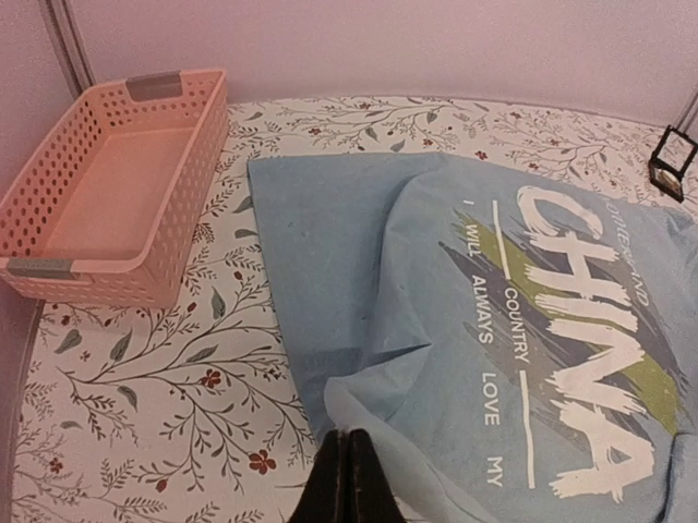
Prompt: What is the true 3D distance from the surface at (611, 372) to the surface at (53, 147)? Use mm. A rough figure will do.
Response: My estimate is 632 mm.

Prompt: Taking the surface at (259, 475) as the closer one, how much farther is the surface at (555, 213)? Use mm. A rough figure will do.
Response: 159 mm farther.

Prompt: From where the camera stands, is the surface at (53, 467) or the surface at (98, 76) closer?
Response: It looks like the surface at (53, 467) is nearer.

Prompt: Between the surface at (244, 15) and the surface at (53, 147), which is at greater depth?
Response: The surface at (244, 15) is more distant.

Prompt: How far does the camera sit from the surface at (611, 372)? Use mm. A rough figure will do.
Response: About 271 mm from the camera.

